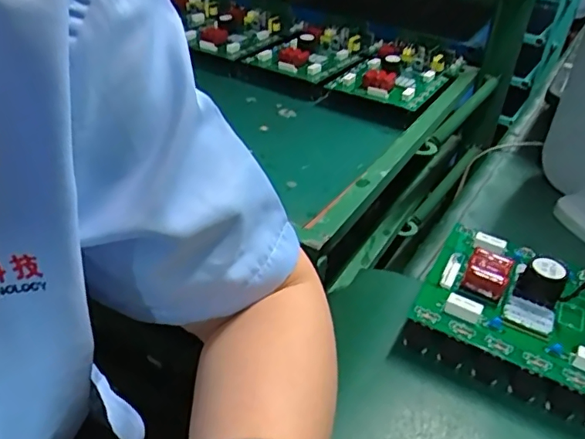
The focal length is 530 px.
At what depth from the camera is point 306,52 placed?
0.708 metres

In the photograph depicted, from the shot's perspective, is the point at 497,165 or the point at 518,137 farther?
the point at 518,137

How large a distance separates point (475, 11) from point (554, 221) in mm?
501

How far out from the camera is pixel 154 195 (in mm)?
237

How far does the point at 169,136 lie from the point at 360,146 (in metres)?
0.393

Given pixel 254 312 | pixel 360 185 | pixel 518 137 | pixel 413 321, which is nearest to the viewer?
pixel 254 312

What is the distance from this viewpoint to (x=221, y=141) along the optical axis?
28.4 cm

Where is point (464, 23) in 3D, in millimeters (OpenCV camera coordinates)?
(290, -331, 901)

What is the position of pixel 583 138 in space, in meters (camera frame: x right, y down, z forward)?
(0.274, -0.076, 0.501)

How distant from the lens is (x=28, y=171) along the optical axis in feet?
0.653

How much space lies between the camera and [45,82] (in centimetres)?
19.1

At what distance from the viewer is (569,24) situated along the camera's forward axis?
1104 mm

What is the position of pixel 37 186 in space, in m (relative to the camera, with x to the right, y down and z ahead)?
(-0.097, -0.012, 0.202)

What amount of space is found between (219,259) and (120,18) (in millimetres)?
123

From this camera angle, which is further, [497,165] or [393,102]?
[393,102]

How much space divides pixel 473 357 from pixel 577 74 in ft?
0.979

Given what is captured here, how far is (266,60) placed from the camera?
729mm

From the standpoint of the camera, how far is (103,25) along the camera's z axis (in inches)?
8.45

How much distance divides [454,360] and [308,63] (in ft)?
1.561

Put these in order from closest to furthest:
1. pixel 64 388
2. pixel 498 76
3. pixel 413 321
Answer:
pixel 64 388 < pixel 413 321 < pixel 498 76

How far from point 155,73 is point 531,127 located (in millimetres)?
494

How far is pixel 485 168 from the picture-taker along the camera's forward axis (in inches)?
22.15

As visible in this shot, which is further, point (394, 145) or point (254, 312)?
point (394, 145)
